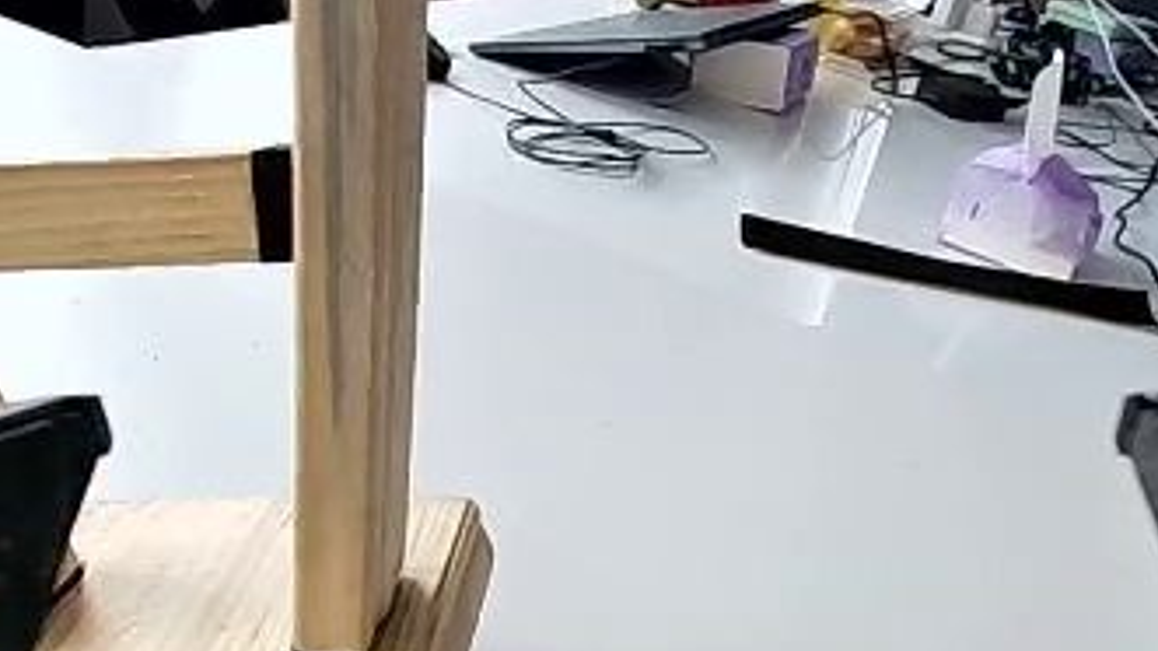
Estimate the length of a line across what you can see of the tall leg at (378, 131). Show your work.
Real size ≈ 1.7 cm
Edges: (300, 130), (423, 132)
Size in the image = √((423 − 300)² + (132 − 130)²) = 123 px
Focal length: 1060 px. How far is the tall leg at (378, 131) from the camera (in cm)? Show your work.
Depth = focal length × real size / size in the image = 1060 × 1.7 / 123 = 14.7 cm
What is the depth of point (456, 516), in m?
0.23
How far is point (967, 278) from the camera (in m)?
0.66
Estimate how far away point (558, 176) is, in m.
0.70
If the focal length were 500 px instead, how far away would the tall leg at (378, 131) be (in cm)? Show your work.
Depth = focal length × real size / size in the image = 500 × 1.7 / 123 = 6.9 cm
